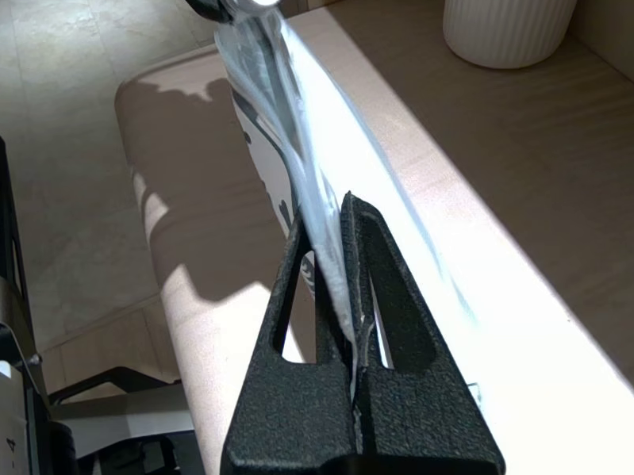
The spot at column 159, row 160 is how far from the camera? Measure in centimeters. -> Roughly 37.6 centimeters
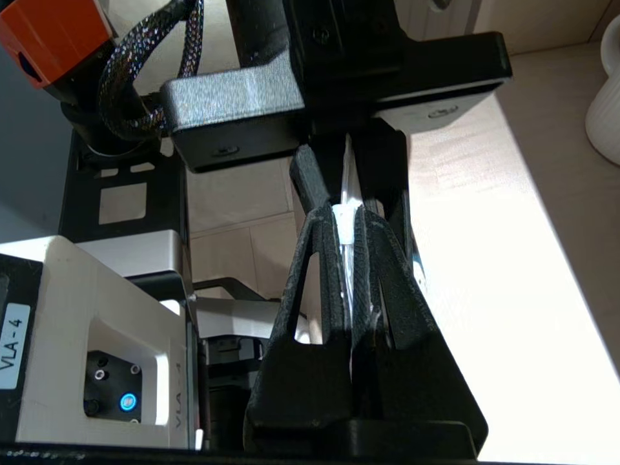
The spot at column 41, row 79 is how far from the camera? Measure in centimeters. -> Roughly 41.3 centimeters
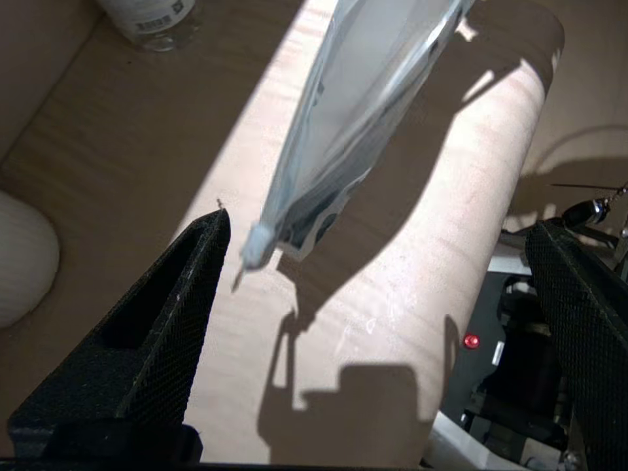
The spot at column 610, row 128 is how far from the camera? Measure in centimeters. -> Roughly 111.1 centimeters
